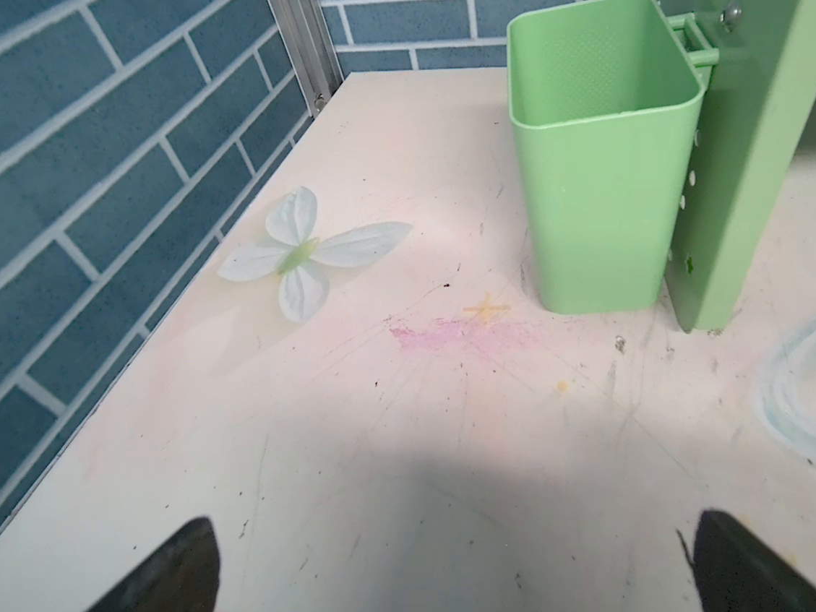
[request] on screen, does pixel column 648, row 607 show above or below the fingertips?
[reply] below
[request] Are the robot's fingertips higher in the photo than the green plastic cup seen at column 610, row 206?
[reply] no
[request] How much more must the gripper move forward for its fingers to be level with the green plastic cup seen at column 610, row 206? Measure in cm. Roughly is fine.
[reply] 11
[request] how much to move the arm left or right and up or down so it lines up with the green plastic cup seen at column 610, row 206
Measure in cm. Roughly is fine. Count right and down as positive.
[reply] (6, -2)
